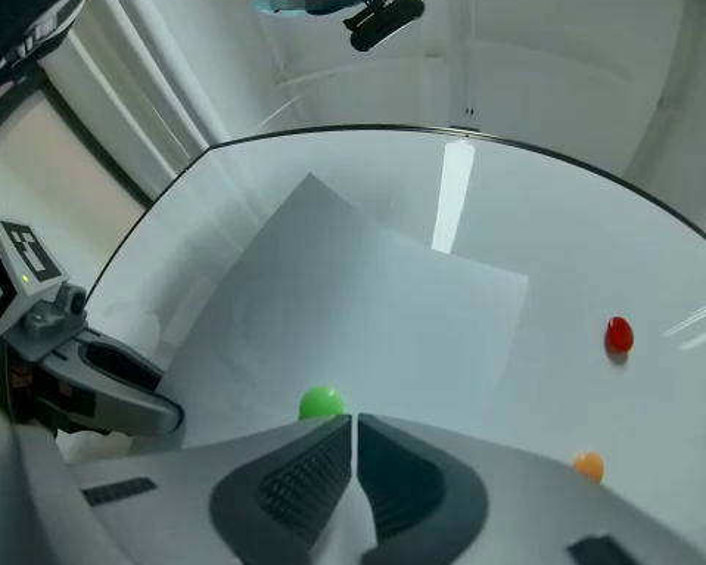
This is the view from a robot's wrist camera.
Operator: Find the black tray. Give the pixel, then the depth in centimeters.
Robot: I can't tell, because I don't see any black tray.
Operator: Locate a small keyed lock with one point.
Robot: I can't answer that: there isn't a small keyed lock in the photo.
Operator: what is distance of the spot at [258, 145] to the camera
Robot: The camera is 38.1cm from the spot at [258, 145].
